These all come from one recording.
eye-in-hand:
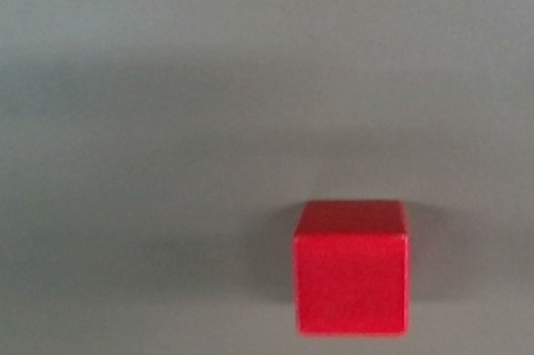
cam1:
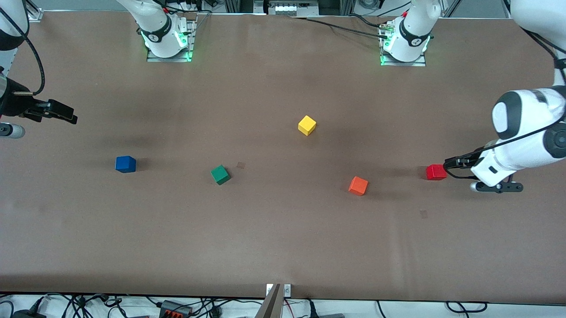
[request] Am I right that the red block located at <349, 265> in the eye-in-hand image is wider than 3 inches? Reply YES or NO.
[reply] NO.
